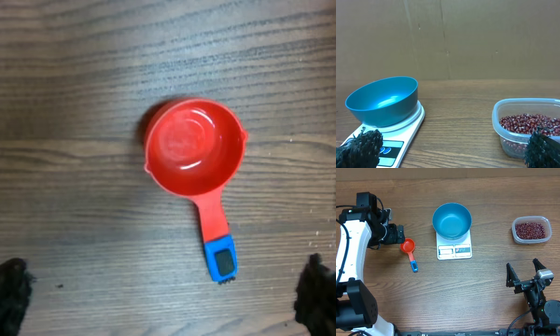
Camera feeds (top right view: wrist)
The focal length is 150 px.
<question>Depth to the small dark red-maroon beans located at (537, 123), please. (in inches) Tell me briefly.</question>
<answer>About 12 inches from the camera.</answer>
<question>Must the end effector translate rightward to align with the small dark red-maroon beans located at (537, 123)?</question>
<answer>Yes</answer>
